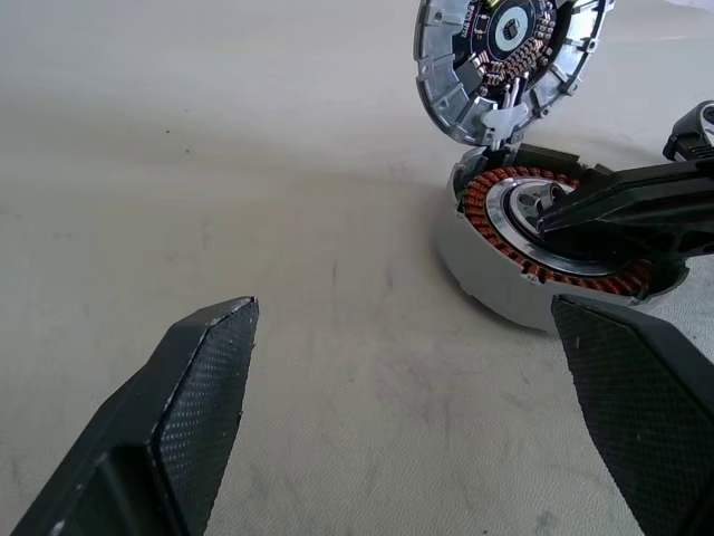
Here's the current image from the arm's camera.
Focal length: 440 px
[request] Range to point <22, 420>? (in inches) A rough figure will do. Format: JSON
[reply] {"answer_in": 4}
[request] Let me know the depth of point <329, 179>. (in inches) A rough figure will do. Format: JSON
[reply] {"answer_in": 7}
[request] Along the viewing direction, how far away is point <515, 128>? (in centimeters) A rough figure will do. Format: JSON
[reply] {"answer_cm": 16}
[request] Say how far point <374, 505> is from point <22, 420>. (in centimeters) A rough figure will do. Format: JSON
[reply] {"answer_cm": 8}
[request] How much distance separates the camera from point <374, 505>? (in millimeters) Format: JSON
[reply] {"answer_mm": 99}
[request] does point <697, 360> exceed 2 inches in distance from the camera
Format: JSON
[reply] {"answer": true}
